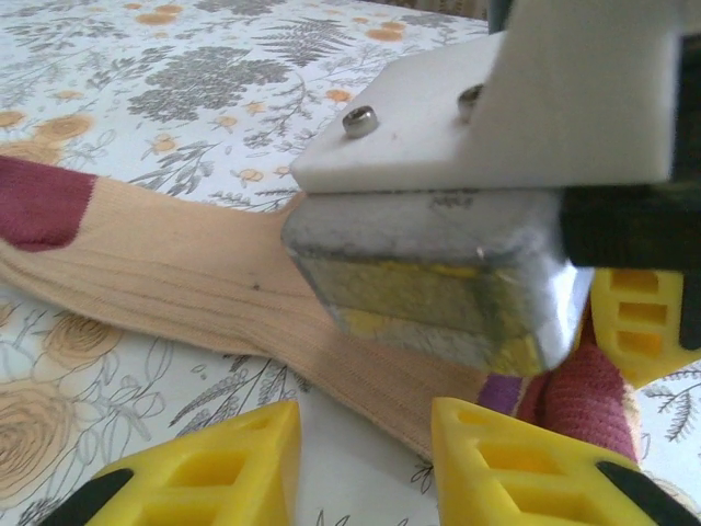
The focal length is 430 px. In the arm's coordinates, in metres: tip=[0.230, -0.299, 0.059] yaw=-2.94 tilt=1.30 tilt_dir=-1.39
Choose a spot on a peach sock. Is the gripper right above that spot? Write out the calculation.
Peach sock: at (164, 274)
Going straight down, the gripper lands at: (362, 419)
Offset right in the picture ≈ -0.075 m
Offset up in the picture ≈ 0.076 m
Picture right, in the arm's axes = (cos(yaw), sin(yaw)) = (cos(-2.94), sin(-2.94)) = (-0.980, -0.200)
Picture up, in the arm's axes = (-sin(yaw), cos(yaw)) = (0.200, -0.980)
Move = offset right × picture right + offset up × picture up = -0.075 × (-0.980, -0.200) + 0.076 × (0.200, -0.980) = (0.089, -0.059) m
Target = tip + move = (0.230, -0.299) + (0.089, -0.059) = (0.319, -0.358) m
Distance to move = √(0.089² + (-0.059)²) = 0.107 m
Lined up (within 0.02 m)? 0.107 ≥ 0.02, so no
